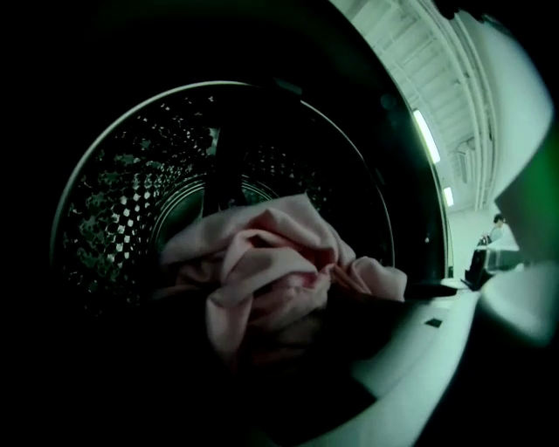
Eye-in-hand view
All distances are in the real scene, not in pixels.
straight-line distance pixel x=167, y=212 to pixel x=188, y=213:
0.065 m
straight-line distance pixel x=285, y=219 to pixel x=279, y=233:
0.011 m
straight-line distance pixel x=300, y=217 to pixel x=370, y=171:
0.151 m
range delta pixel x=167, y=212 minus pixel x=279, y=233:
0.225 m
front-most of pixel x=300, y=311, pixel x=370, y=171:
pixel x=300, y=311
